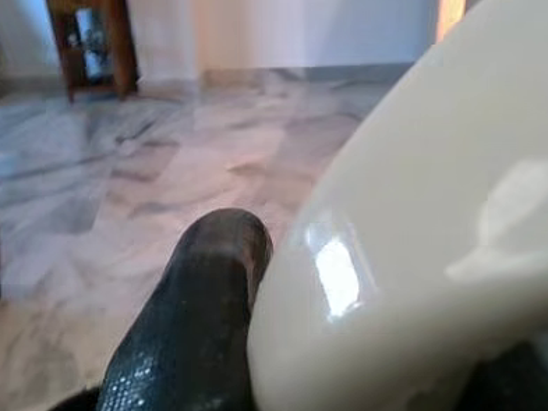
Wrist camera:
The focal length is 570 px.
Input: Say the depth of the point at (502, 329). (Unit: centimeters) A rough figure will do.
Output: 6 cm
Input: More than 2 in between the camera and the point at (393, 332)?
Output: Yep
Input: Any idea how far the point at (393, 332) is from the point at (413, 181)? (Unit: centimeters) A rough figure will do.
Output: 2 cm
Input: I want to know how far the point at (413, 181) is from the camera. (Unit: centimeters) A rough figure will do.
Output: 7 cm
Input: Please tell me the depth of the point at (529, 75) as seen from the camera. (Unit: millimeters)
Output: 64 mm
